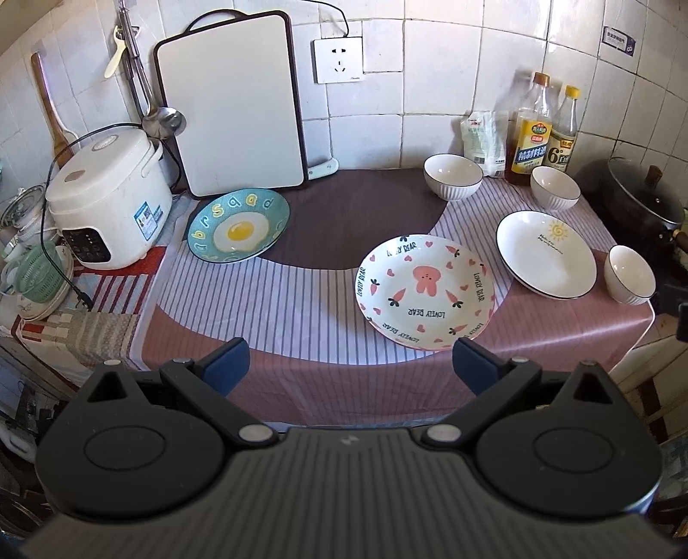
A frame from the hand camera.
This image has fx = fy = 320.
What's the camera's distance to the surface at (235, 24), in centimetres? roughly 42.2 cm
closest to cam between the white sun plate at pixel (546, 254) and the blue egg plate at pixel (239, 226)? the white sun plate
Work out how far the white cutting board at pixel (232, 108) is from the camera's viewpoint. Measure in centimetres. roughly 53.2 cm
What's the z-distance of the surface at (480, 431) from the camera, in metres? roughly 0.062 m
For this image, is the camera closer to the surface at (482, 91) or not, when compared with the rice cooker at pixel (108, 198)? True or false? false
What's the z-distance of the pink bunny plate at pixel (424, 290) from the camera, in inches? roughly 18.3 in
